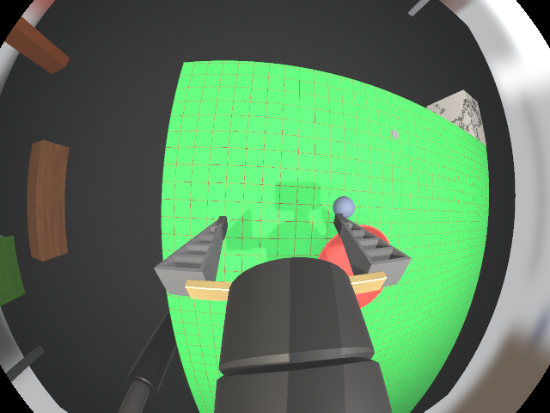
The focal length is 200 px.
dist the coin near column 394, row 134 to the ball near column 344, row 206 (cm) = 21.8
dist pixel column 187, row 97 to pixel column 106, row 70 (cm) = 142.4
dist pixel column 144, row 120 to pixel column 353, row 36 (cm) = 161.1
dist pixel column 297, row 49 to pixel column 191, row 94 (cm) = 112.7
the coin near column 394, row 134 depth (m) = 0.349
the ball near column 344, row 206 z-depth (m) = 0.300
